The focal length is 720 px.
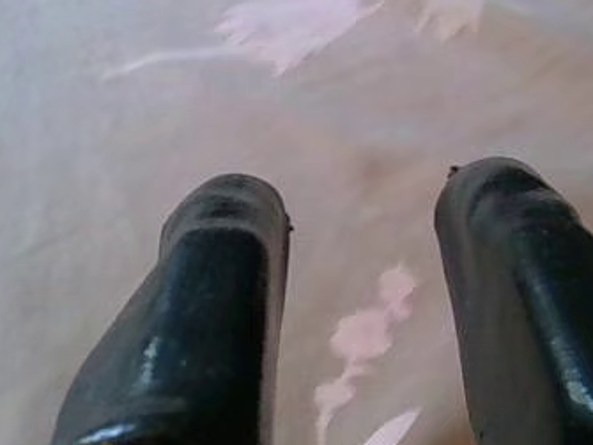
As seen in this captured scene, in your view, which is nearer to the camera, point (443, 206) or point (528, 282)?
point (528, 282)

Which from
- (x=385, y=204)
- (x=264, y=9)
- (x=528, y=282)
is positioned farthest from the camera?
(x=264, y=9)

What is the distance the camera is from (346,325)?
0.197 m

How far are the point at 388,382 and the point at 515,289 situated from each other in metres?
0.128

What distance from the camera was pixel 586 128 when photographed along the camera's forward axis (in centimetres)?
21.8

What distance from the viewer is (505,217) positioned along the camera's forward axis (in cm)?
7.6

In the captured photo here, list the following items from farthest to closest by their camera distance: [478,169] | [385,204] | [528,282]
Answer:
1. [385,204]
2. [478,169]
3. [528,282]

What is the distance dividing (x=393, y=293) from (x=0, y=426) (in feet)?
0.371

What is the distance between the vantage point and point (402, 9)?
0.857 feet

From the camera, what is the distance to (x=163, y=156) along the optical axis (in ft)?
0.771

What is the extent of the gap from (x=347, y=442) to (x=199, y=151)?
0.345 ft

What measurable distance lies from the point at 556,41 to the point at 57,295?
0.595 feet

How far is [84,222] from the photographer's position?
22.5cm

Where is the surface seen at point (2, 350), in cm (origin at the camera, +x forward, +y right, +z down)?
(20.4, -8.3, 3.7)

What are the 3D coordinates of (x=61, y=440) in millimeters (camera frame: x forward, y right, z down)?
(71, -24, 22)

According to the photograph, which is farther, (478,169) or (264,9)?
(264,9)

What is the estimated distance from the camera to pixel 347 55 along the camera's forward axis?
25.2 cm

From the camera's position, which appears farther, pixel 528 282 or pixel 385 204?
pixel 385 204

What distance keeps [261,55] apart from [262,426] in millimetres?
204

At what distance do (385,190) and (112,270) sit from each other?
0.086 meters

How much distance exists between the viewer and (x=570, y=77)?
23.0 centimetres

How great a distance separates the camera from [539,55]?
0.237 meters

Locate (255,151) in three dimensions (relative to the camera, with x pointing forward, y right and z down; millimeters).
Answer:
(230, -13, -22)
